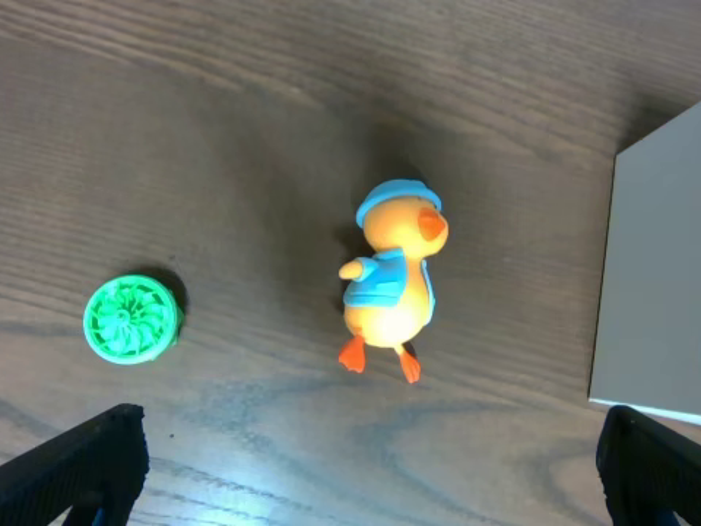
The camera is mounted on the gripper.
The orange duck at column 392, row 278 to the surface at column 259, row 297, how far? Report lengths in centimetres. Answer in JSON.
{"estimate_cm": 9.5}
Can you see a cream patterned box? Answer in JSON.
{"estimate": false}
Where in the image can you see the small green disc? Answer in JSON.
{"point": [133, 317]}
